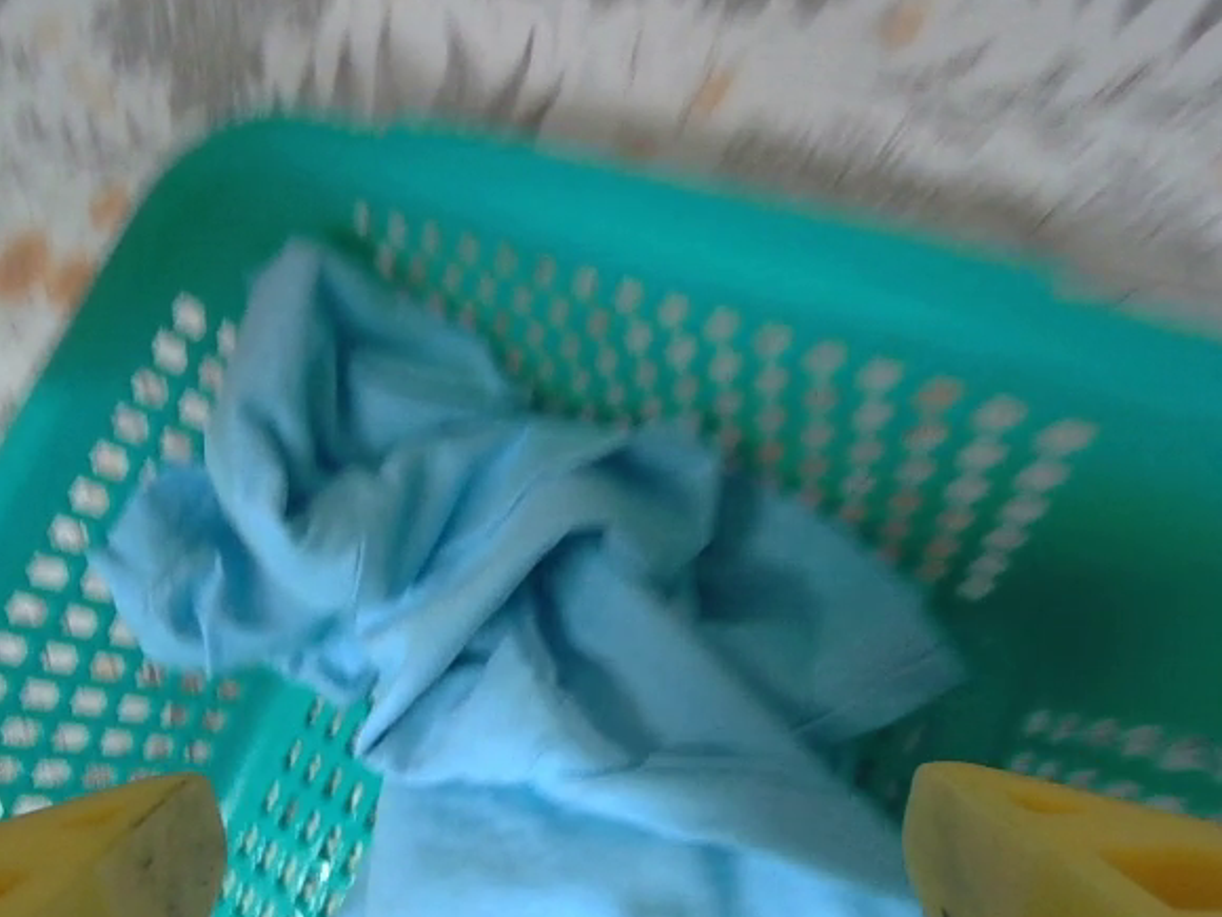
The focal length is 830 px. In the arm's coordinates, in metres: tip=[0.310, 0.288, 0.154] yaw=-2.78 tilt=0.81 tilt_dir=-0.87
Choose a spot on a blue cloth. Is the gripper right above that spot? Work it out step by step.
Blue cloth: pixel (616, 650)
Spot straight below the gripper: (673, 788)
Gap right in the picture ≈ -0.012 m
Gap up in the picture ≈ 0.026 m
Picture right, in the arm's axes = (cos(yaw), sin(yaw)) = (cos(-2.78), sin(-2.78)) = (-0.935, -0.354)
Picture up, in the arm's axes = (-sin(yaw), cos(yaw)) = (0.354, -0.935)
Move = gap right · picture right + gap up · picture up = -0.012 · (-0.935, -0.354) + 0.026 · (0.354, -0.935) = (0.020, -0.020) m
Goal = tip + move = (0.310, 0.288) + (0.020, -0.020) = (0.330, 0.268) m
Distance to move = √(0.020² + (-0.020)²) = 0.028 m
Lined up (within 0.02 m)? 0.028 ≥ 0.02, so no
